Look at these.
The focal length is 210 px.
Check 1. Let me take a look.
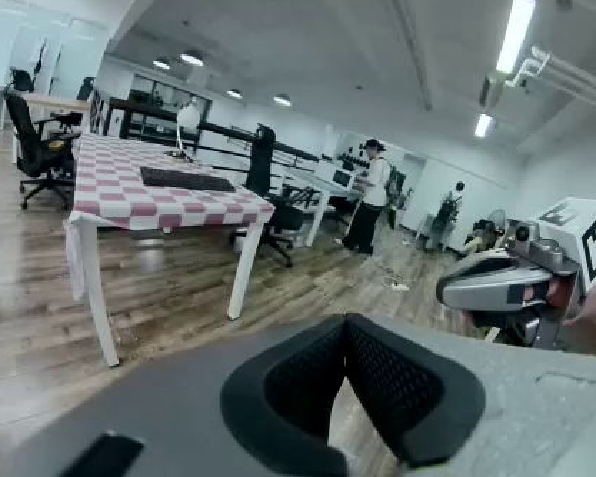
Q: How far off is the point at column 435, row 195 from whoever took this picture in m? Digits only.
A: 4.68
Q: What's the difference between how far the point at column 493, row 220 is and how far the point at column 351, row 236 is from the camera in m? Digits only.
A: 0.76
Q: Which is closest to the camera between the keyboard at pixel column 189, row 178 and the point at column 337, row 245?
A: keyboard at pixel column 189, row 178
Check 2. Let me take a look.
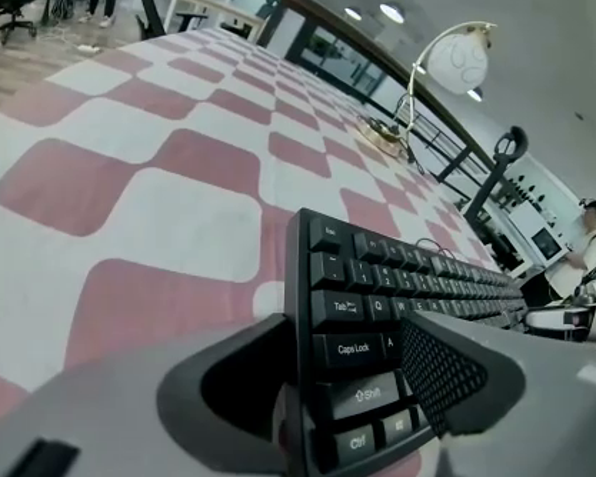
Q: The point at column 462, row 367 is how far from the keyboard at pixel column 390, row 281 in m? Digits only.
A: 0.07
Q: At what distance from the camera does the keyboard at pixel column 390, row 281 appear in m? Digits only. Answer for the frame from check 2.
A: 0.12
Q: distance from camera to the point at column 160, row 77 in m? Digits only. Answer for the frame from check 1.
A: 5.78
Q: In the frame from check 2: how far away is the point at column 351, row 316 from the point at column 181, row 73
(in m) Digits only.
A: 0.36
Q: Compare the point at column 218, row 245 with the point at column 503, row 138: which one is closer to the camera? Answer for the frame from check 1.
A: point at column 218, row 245
